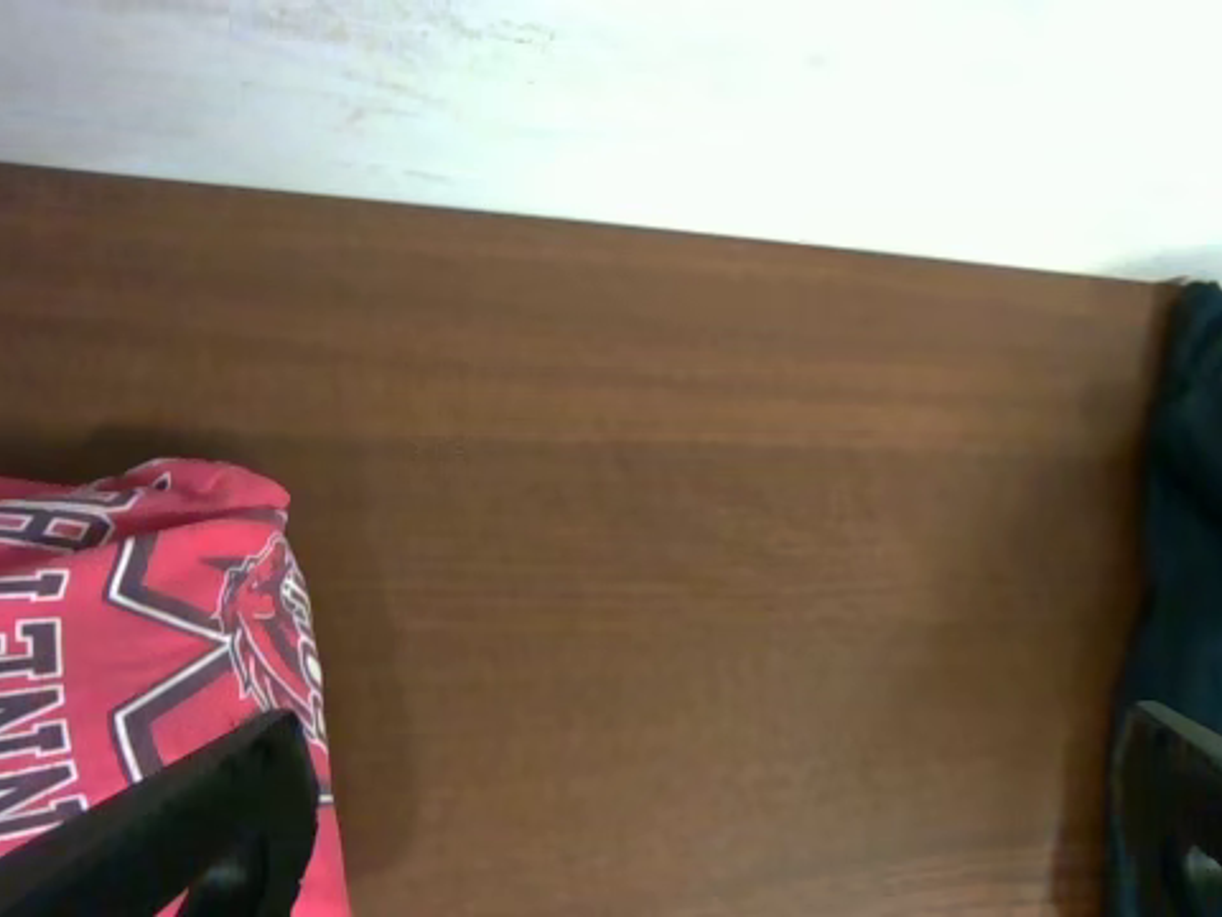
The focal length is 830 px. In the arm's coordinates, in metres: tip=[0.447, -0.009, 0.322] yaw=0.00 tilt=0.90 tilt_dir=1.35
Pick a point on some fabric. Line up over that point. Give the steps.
Fabric: at (110, 602)
Going straight down, the gripper lands at: (528, 801)
Offset right in the picture ~ -0.164 m
Offset up in the picture ~ 0.064 m
Picture right, in the arm's axes = (cos(yaw), sin(yaw)) = (cos(0.00), sin(0.00)) = (1.000, 0.000)
Picture up, in the arm's axes = (-sin(yaw), cos(yaw)) = (0.000, 1.000)
Move = offset right * picture right + offset up * picture up = -0.164 * (1.000, 0.000) + 0.064 * (0.000, 1.000) = (-0.164, 0.064) m
Goal = tip + move = (0.447, -0.009) + (-0.164, 0.064) = (0.283, 0.055) m
Length of the move = sqrt((-0.164)**2 + 0.064**2) = 0.176 m
Lined up already (within 0.02 m)? 0.176 >= 0.02, so no
